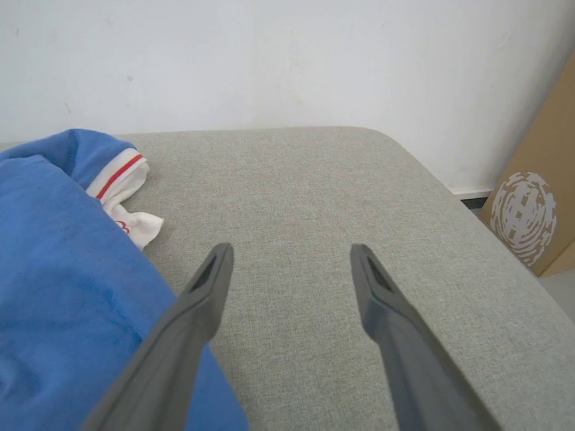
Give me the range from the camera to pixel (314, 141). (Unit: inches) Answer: 17.9in
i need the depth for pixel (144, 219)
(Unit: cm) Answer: 26.2cm
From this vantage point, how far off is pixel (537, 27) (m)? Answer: 0.570m
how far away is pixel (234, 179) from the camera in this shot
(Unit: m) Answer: 0.347m
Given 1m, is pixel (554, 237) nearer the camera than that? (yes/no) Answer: yes
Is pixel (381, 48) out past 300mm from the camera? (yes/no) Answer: yes
